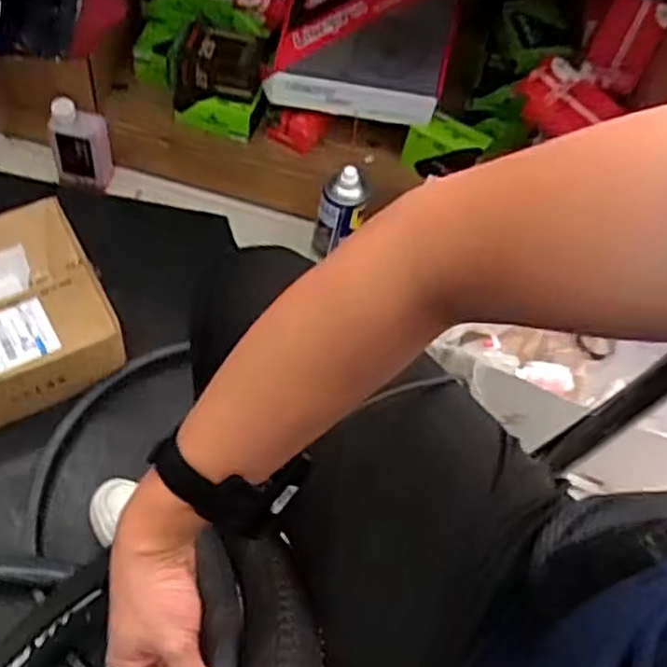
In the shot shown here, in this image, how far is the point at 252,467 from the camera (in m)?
0.406

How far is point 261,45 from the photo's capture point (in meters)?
1.176

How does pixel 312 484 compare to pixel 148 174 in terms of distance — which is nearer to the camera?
pixel 312 484

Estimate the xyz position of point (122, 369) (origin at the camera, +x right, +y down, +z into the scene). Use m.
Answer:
(-0.311, 0.054, 1.039)

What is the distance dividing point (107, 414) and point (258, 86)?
55.5 cm

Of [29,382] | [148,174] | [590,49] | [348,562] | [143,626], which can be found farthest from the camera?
[148,174]

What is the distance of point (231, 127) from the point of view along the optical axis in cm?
121.0

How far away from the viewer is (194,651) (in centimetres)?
42.4

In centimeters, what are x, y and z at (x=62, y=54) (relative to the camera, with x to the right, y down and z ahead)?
(-43.0, -43.4, 115.4)

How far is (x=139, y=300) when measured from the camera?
48.84 inches

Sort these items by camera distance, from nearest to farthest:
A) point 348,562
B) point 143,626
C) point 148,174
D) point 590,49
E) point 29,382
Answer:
1. point 143,626
2. point 348,562
3. point 29,382
4. point 590,49
5. point 148,174

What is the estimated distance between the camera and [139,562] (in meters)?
0.413

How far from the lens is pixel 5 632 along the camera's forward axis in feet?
2.716

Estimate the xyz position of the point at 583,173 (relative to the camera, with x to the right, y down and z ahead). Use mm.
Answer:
(97, -62, 334)

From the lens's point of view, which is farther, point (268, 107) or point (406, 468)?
point (268, 107)

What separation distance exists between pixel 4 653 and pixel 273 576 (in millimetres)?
533

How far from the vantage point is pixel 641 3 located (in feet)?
3.685

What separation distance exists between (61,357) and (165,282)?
321 mm

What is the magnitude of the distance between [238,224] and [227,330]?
7.38 inches

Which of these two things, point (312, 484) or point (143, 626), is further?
point (312, 484)

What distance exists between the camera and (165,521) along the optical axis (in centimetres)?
41.4

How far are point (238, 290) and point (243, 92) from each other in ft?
1.005

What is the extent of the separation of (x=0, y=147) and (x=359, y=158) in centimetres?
64.6
